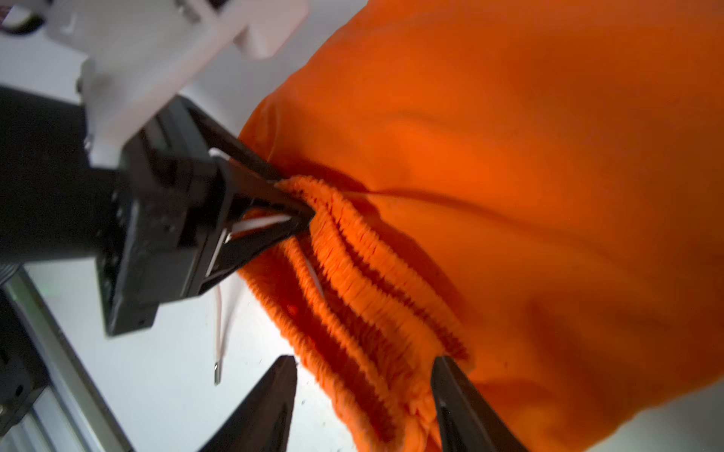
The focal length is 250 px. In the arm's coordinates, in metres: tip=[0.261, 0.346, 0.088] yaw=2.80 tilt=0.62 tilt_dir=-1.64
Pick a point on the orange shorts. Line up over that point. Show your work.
Orange shorts: pixel (549, 196)
Going straight down, the gripper lands at: (379, 333)
Error right in the picture ≈ 0.095 m
Error up in the picture ≈ 0.072 m
Picture right, in the arm's axes = (cos(yaw), sin(yaw)) = (cos(2.80), sin(2.80)) = (-0.942, 0.335)
Picture up, in the arm's axes = (-sin(yaw), cos(yaw)) = (-0.335, -0.942)
Move = error right × picture right + error up × picture up = 0.095 × (-0.942, 0.335) + 0.072 × (-0.335, -0.942) = (-0.114, -0.036) m
Goal = tip + move = (0.261, 0.346) + (-0.114, -0.036) = (0.147, 0.310) m
Distance to move = √((-0.114)² + (-0.036)²) = 0.120 m
Lined up before moving (within 0.02 m)? 0.120 ≥ 0.02, so no
